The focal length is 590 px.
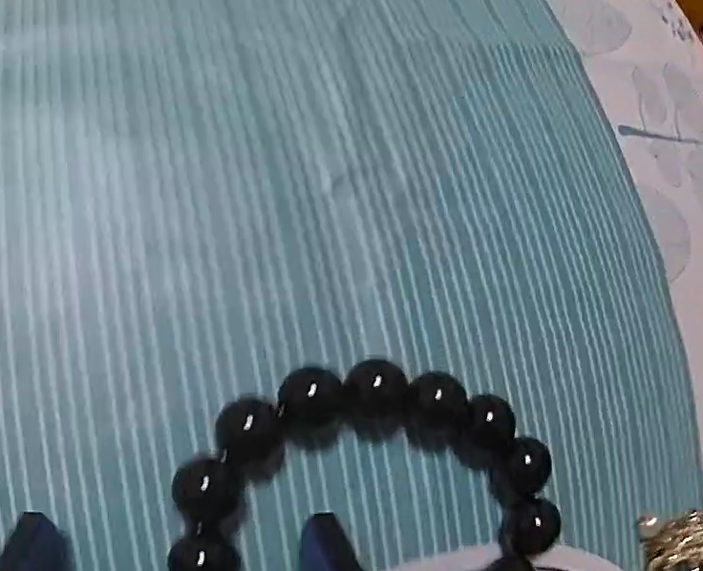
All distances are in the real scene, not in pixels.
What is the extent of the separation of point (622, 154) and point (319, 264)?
0.443 feet

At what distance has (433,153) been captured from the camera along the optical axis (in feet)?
0.56

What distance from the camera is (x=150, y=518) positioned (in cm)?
11.6

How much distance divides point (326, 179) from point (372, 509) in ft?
0.28

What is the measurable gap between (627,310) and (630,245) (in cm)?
2.5

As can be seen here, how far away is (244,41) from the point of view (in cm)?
16.4

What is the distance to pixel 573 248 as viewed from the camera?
180 millimetres

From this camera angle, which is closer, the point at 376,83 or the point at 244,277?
the point at 244,277

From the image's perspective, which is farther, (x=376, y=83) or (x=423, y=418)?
(x=376, y=83)

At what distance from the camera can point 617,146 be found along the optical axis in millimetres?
205

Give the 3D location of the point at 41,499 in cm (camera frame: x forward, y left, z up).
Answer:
(10.9, 6.7, -4.7)

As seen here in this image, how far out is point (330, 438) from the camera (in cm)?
13.5

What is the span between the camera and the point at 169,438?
123mm

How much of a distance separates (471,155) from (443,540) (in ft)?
0.36

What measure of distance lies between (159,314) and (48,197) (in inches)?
1.66

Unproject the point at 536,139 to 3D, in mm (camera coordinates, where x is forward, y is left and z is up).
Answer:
(189, -64, 49)

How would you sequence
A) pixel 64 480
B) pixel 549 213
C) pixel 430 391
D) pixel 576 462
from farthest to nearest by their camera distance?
pixel 549 213, pixel 576 462, pixel 430 391, pixel 64 480

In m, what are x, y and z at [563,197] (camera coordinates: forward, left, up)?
(0.185, -0.071, 0.030)

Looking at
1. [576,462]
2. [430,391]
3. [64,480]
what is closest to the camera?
[64,480]

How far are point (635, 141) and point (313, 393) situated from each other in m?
0.17

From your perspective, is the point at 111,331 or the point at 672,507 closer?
the point at 111,331

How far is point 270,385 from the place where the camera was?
13.5 centimetres

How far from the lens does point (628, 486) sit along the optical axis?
16.2 cm
